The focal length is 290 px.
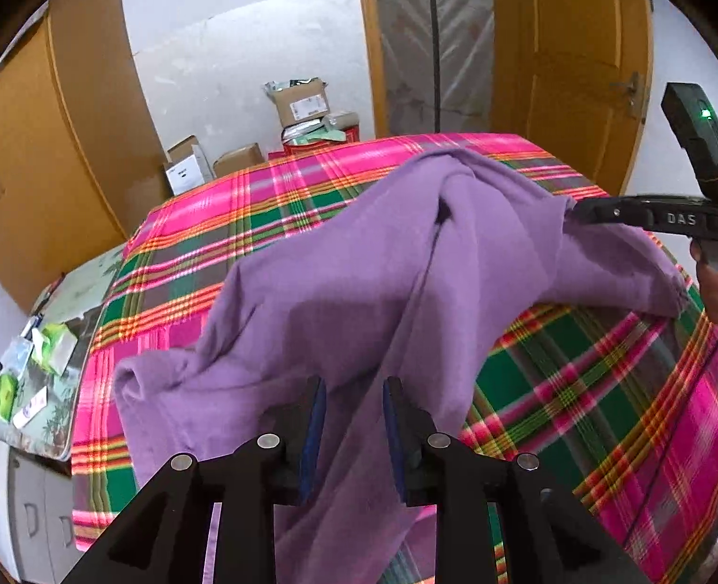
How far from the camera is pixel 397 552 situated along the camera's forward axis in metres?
0.110

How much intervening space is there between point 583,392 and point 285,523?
21.4 centimetres

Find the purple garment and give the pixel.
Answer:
(359, 278)

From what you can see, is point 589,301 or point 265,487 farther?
point 589,301

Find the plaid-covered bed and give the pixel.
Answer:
[596,386]

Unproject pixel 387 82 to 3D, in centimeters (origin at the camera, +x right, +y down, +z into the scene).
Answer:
(15.1, -111.4, 126.1)

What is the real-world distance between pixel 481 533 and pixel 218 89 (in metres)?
1.373

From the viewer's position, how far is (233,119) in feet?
3.308

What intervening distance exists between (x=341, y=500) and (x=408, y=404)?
72mm

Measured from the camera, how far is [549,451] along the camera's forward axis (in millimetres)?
135

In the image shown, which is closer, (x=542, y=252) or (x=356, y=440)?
(x=356, y=440)

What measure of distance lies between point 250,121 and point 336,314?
1.225 metres

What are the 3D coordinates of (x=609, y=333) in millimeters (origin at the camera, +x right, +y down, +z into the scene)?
(218, 31, 183)

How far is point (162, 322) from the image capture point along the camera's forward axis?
237mm

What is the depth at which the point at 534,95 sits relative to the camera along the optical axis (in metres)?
1.027

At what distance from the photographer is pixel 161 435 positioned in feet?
0.499

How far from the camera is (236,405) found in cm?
15.9

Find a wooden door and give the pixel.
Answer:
(572,78)

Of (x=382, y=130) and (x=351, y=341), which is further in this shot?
(x=382, y=130)

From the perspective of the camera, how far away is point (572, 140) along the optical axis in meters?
0.898
